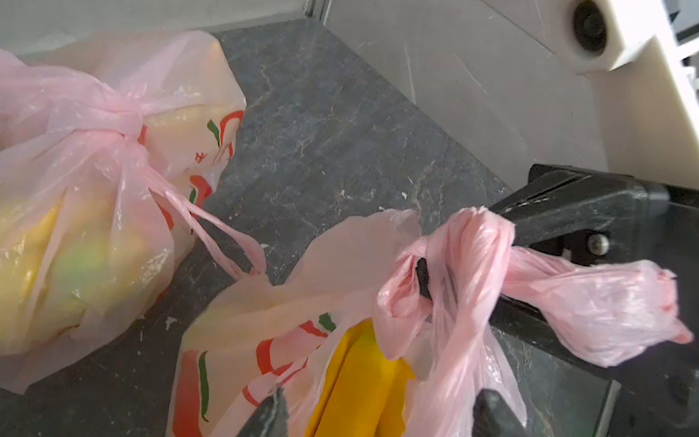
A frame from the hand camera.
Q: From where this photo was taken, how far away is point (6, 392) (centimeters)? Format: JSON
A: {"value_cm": 32.5}
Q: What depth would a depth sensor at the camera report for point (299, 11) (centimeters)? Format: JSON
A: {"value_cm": 81.4}
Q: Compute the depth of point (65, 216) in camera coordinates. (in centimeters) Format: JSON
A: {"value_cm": 28.8}
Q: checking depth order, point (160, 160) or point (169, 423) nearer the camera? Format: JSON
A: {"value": "point (169, 423)"}
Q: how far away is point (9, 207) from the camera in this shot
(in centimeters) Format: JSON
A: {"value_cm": 27.4}
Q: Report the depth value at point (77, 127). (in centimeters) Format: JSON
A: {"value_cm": 28.6}
